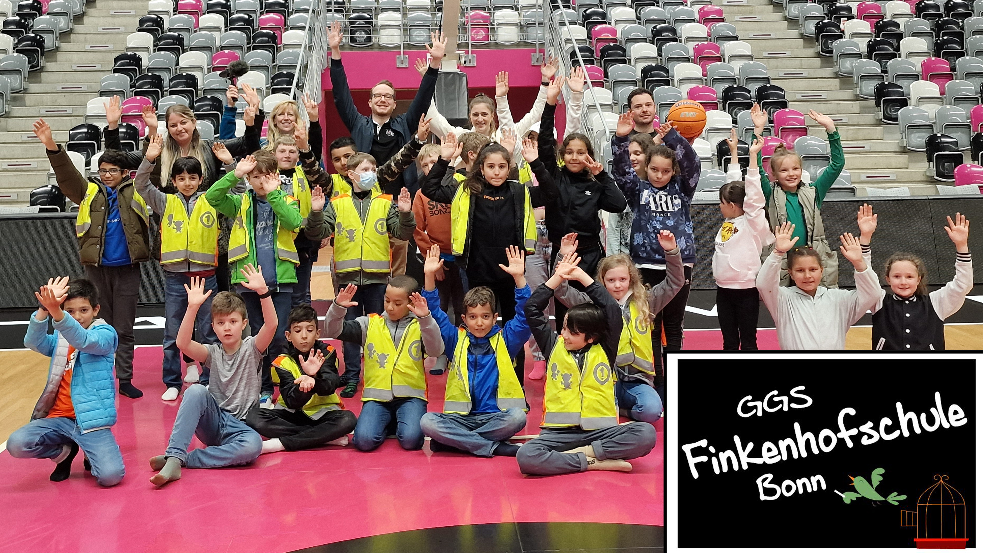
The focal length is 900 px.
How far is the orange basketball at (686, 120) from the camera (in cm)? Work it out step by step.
Endpoints: (673, 104), (701, 133)
Actual size ≈ 27.1 cm
Size in the image = √((701 - 673)² + (133 - 104)²) = 40 px
Depth = focal length × actual size / size in the image = 900 × 27.1 / 40 = 609.8 cm
